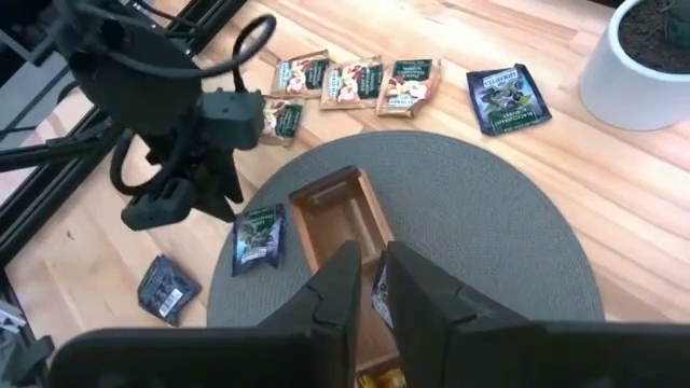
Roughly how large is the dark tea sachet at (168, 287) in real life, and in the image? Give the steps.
Real size ≈ 5.7 cm
Edge pixels: (153, 313), (181, 269)
Apparent size = √((181 - 153)² + (313 - 269)²) = 52 px
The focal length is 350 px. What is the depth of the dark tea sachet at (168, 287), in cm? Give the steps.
Depth = focal length × real size / apparent size = 350 × 5.7 / 52 = 38.4 cm
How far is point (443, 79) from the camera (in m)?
0.393
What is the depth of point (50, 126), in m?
0.582
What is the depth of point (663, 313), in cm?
26.7
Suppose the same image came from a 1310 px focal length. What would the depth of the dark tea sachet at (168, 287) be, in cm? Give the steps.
Depth = focal length × real size / apparent size = 1310 × 5.7 / 52 = 143.6 cm
